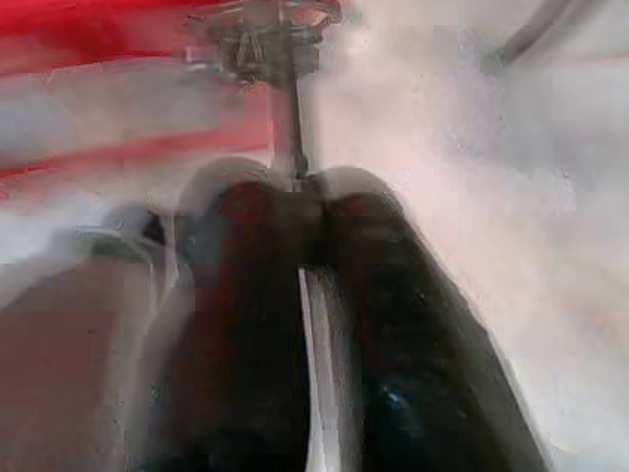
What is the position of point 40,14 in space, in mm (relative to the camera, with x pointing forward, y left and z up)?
(201, 98, 80)

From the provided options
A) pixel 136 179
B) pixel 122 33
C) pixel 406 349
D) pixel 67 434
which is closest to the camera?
pixel 406 349

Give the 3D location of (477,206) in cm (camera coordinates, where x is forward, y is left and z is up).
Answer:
(68.7, -18.2, 3.5)

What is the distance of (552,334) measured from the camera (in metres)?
0.711

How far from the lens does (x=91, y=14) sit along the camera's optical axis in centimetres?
20.4

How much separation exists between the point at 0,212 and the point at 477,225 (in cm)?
51.0

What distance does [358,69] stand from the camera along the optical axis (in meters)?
0.652

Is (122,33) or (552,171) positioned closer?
(122,33)

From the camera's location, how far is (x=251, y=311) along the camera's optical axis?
0.064 metres

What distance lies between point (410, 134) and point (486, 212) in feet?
0.405

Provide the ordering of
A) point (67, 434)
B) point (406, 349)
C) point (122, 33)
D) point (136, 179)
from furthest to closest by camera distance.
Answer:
point (136, 179)
point (122, 33)
point (67, 434)
point (406, 349)

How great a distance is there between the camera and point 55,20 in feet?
0.666

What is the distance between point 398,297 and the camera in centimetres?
6.6

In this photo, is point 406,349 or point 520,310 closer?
point 406,349

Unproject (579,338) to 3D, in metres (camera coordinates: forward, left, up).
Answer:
(0.718, -0.300, -0.116)

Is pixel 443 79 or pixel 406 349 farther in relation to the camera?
pixel 443 79

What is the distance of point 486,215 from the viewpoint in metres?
0.690

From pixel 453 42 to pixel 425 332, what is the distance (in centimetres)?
66.9

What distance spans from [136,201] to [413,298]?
571 mm

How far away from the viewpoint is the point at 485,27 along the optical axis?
0.680 metres

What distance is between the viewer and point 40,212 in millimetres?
583

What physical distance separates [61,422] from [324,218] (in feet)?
0.207
